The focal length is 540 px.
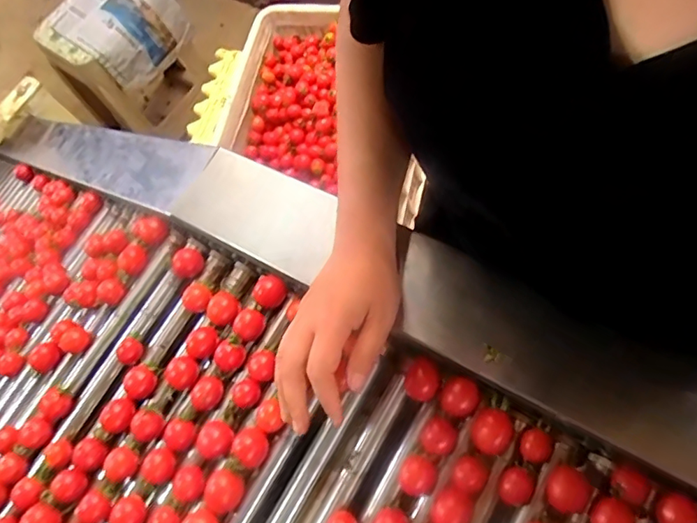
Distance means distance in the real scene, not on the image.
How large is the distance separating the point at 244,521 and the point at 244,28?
1762 mm

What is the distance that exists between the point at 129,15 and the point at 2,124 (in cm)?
51.9

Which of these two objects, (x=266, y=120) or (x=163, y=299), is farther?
(x=266, y=120)

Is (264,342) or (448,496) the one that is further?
(264,342)

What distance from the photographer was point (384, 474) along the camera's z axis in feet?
1.389

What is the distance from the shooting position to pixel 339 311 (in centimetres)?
38.3

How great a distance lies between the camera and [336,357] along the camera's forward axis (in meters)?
0.382

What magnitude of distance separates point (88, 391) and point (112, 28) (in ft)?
3.657

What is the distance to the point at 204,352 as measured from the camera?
0.482m

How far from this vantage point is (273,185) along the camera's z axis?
1.843ft

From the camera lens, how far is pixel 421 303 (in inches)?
17.52

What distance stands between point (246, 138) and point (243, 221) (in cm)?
52.3

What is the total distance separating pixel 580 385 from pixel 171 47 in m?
1.335

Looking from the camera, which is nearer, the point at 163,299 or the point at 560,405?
the point at 560,405

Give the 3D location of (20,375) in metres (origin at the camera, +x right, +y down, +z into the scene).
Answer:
(-0.344, 0.119, 0.573)

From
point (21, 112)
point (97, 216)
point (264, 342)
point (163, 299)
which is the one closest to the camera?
point (264, 342)

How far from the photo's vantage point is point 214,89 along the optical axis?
3.316 feet

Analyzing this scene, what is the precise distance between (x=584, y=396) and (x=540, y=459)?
5.6 cm

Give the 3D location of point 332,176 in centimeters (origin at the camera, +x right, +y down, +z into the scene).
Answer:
(-2.9, -15.7, 100.0)

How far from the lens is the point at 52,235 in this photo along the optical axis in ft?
2.233

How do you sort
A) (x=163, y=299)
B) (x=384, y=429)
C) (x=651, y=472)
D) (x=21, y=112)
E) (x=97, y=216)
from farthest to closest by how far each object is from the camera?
(x=21, y=112) → (x=97, y=216) → (x=163, y=299) → (x=384, y=429) → (x=651, y=472)

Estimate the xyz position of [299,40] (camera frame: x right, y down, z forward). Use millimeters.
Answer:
(-96, -433, 1064)

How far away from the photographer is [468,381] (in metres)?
0.413
